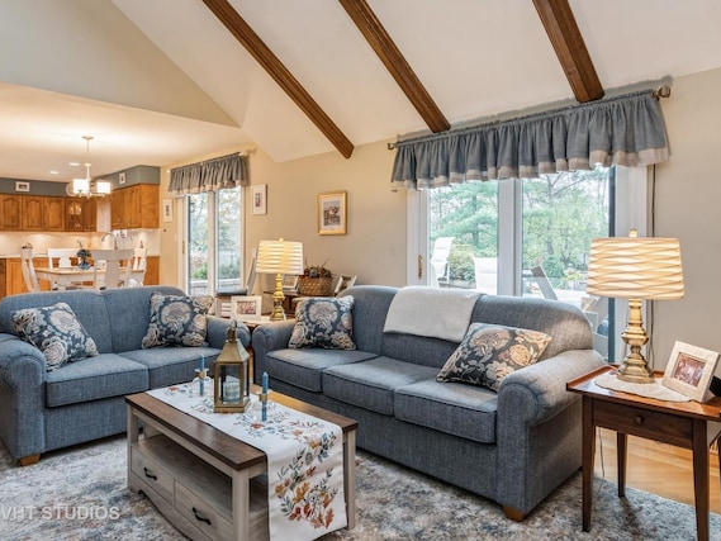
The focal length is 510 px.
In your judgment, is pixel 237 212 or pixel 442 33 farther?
pixel 237 212

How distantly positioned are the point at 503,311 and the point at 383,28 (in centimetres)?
215

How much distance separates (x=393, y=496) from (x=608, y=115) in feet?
8.31

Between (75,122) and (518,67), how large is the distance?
4.40m

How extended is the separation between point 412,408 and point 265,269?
200cm

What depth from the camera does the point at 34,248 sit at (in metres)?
9.80

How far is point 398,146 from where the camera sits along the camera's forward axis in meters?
4.35

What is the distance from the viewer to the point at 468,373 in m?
2.57

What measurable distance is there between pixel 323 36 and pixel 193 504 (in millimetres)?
3386

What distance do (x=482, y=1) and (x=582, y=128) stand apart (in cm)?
100

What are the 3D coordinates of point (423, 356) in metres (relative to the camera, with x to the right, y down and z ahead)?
(0.39, 0.53, 3.12)

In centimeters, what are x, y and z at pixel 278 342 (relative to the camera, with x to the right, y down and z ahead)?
(-56, 49, 344)

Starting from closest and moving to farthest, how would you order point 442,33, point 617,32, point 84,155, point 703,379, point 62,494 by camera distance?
1. point 703,379
2. point 62,494
3. point 617,32
4. point 442,33
5. point 84,155

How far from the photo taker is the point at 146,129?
5433mm

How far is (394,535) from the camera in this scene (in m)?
2.04

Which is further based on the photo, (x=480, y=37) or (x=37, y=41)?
(x=37, y=41)

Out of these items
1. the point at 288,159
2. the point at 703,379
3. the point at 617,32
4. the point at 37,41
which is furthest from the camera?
the point at 288,159

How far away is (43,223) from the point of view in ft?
31.7

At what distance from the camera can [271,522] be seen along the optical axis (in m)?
1.78

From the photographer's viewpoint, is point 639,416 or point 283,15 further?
point 283,15

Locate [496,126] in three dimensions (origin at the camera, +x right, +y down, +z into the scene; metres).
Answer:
(0.98, -1.05, 3.72)

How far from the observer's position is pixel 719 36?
108 inches

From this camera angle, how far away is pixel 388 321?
11.0ft
